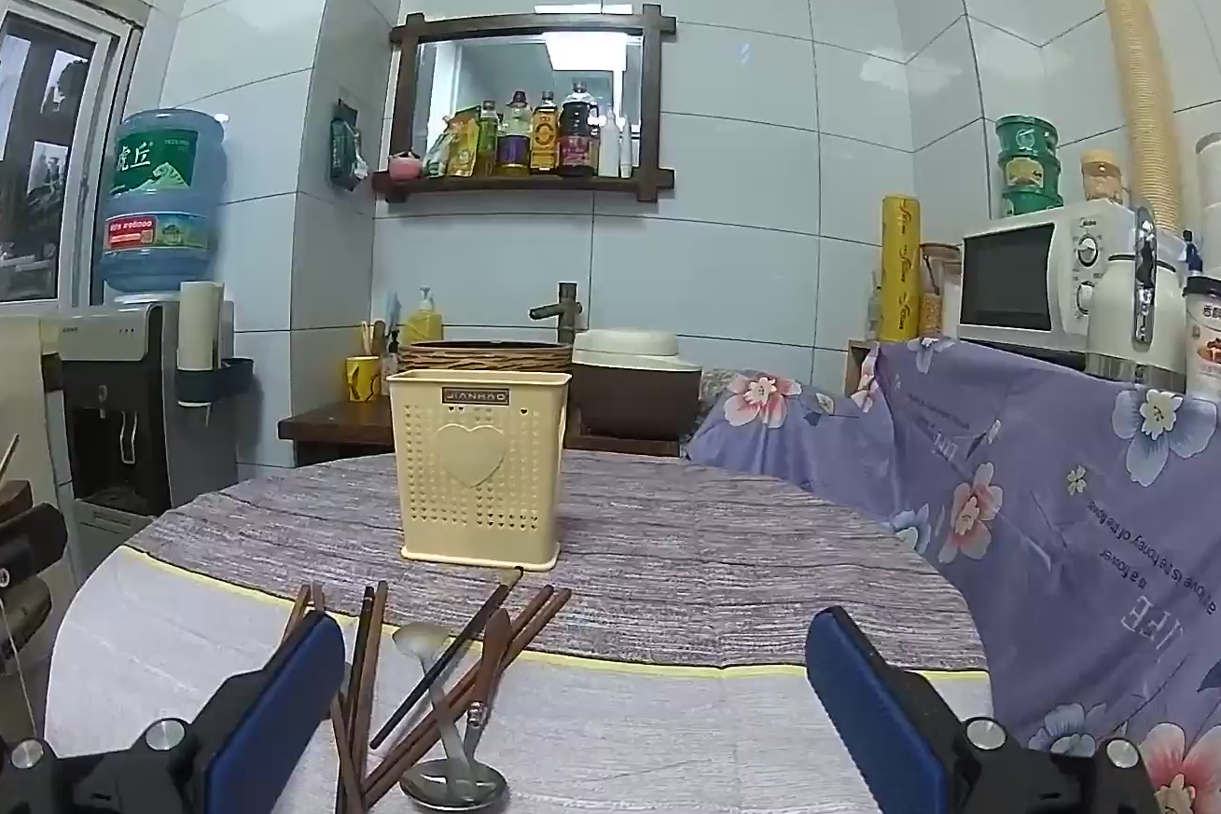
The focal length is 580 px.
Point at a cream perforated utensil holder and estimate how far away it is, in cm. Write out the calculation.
Position in the image: (476, 434)
Edge pixels: (396, 466), (558, 472)
Apparent span = √((558 - 396)² + (472 - 466)²) = 162 px
True span ≈ 13.2 cm
Depth = focal length · true span / apparent span = 580 · 13.2 / 162 = 47.3 cm
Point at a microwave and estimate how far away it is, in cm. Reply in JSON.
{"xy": [1030, 270], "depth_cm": 71.7}
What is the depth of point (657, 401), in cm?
96.4
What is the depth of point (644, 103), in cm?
125.5
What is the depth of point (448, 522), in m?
0.460
